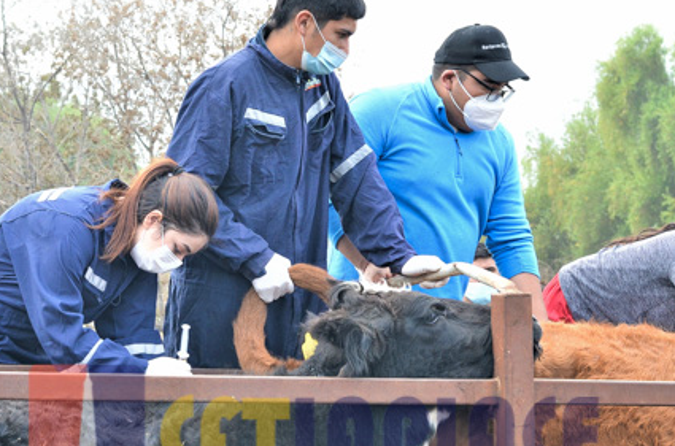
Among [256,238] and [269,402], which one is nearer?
[269,402]

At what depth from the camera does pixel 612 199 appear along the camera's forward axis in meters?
57.3

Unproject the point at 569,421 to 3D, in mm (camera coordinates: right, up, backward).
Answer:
(752, -644, -6212)

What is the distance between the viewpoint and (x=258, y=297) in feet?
22.9

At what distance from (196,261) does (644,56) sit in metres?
53.3

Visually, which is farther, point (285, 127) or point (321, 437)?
point (285, 127)

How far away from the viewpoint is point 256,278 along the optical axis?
22.3 feet

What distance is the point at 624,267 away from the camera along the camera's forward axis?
8.74m

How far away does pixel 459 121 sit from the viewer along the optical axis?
892 centimetres

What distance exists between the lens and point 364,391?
5065 millimetres

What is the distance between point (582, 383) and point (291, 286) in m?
1.85

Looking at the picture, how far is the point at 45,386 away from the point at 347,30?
9.86 ft

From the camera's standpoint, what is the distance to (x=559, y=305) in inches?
370

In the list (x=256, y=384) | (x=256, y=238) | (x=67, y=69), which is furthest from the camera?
(x=67, y=69)

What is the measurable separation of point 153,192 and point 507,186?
3.18m

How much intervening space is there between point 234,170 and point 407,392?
236 centimetres

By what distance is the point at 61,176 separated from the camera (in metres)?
26.1

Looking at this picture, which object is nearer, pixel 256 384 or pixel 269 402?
pixel 256 384

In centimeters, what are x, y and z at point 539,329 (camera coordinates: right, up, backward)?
(62, -33, -586)

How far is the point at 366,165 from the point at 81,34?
18157 millimetres

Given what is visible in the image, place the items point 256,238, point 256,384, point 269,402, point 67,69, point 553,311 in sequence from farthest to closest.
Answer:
1. point 67,69
2. point 553,311
3. point 256,238
4. point 269,402
5. point 256,384

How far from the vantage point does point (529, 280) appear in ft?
30.7

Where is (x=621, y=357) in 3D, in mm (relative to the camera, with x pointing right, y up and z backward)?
(991, -471, -6677)
